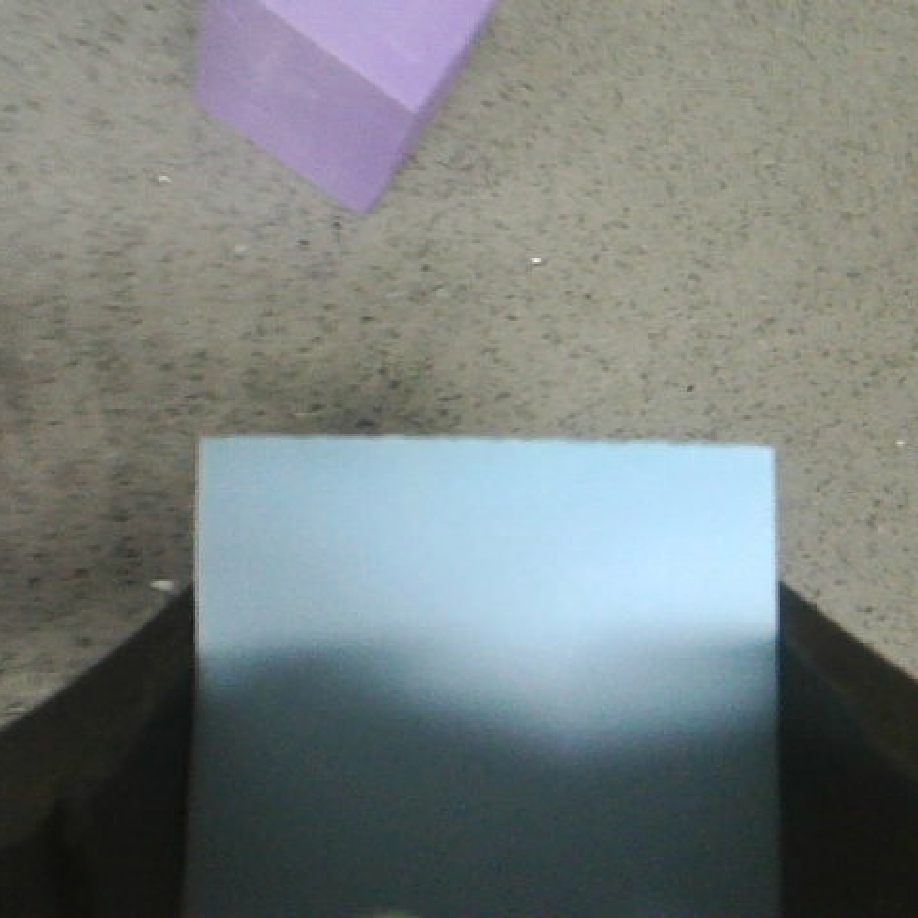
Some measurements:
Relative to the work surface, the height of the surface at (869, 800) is 188 mm.
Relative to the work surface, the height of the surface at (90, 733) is 168 mm.
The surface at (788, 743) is 173 mm above the work surface.
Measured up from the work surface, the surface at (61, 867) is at 176 mm.
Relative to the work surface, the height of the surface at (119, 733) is 168 mm.
